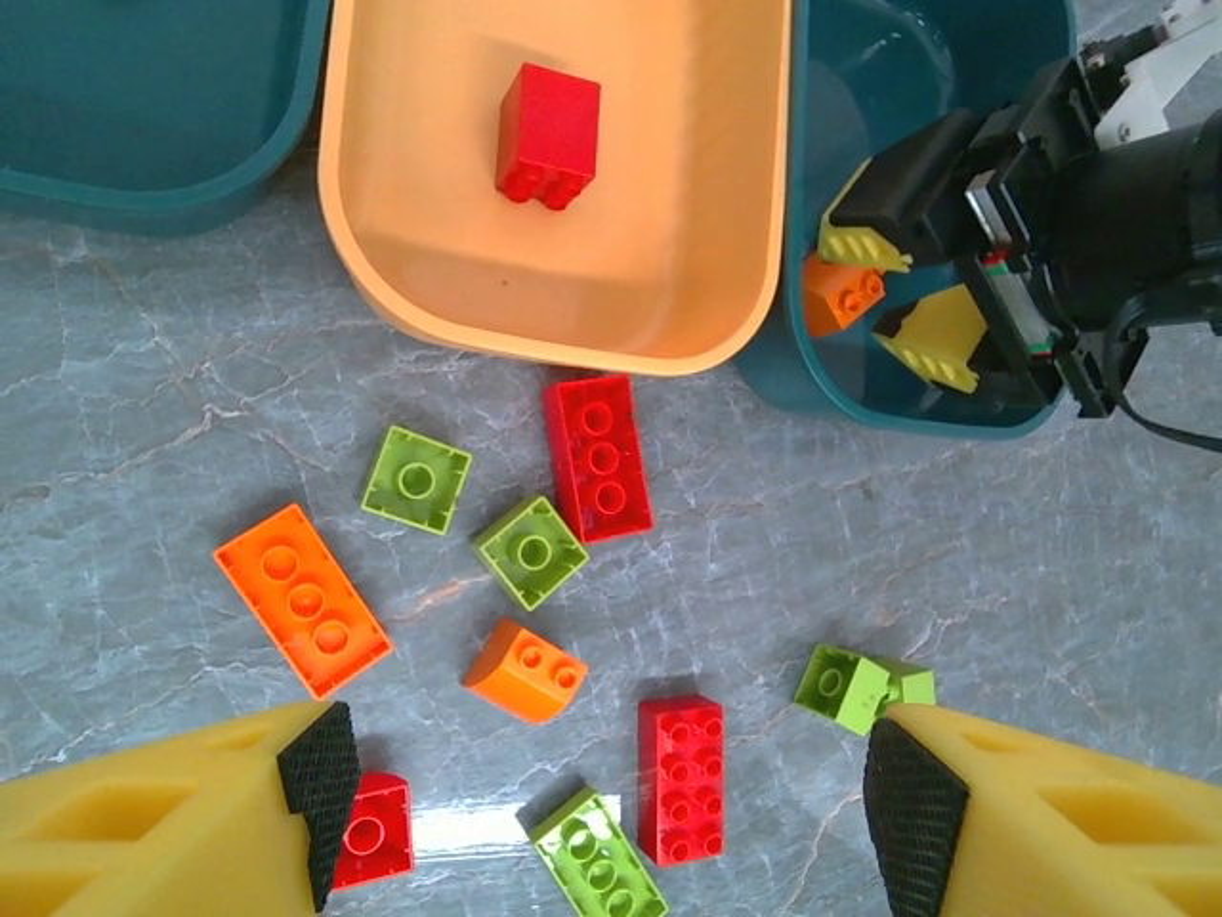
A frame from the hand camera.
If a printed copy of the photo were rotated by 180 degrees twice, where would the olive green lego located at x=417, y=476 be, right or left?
Left
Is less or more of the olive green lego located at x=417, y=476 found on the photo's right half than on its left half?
Less
